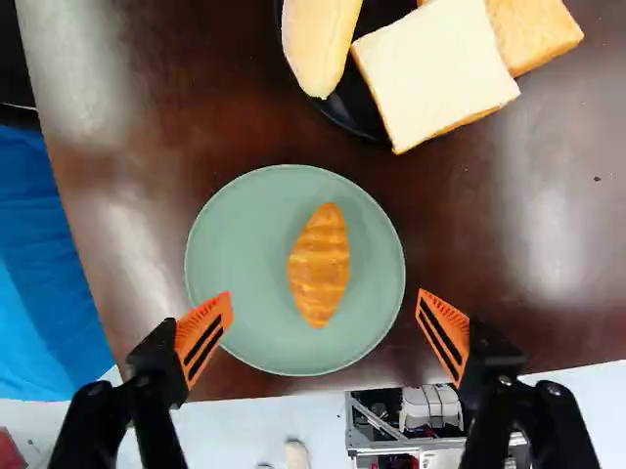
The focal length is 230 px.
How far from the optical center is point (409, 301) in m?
0.286

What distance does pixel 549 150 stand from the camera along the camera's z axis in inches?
9.54

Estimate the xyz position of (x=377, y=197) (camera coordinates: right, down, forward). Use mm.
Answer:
(63, -55, 263)

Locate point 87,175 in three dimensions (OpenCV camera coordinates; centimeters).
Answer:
(-28.5, -8.7, 27.4)

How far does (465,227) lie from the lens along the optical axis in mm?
264

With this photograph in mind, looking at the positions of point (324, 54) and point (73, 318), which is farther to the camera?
point (73, 318)

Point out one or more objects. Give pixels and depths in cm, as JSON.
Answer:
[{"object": "green plate", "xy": [245, 332], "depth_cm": 29.2}]

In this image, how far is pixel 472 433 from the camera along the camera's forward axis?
3.32 inches

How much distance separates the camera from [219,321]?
0.162 meters

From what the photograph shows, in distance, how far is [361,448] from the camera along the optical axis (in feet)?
1.921

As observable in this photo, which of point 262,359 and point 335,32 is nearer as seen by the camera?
point 335,32

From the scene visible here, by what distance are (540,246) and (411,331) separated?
0.181 meters

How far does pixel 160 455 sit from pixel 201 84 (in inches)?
12.26

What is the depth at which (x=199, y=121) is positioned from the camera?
0.840ft

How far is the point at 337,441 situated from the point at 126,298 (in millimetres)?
1499

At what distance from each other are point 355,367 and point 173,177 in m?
0.331

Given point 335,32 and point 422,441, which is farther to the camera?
point 422,441

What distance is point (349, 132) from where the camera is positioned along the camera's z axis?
0.821 feet
